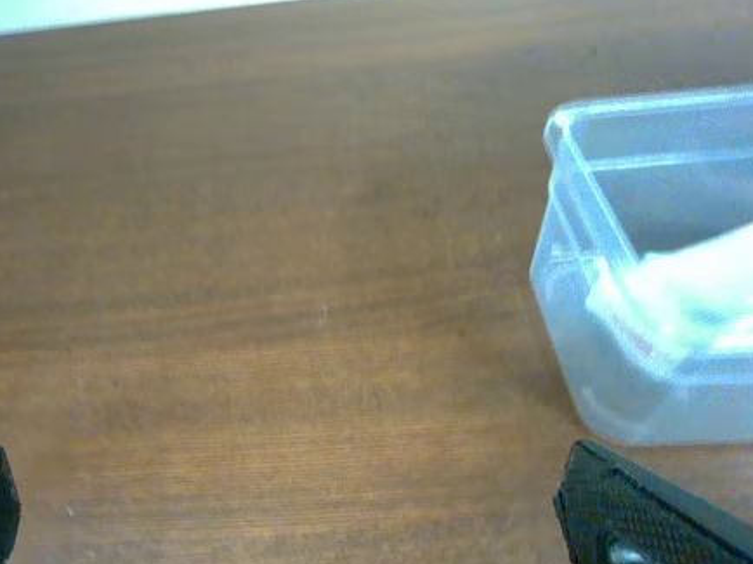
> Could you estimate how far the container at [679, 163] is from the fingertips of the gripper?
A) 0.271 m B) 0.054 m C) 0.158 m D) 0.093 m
A
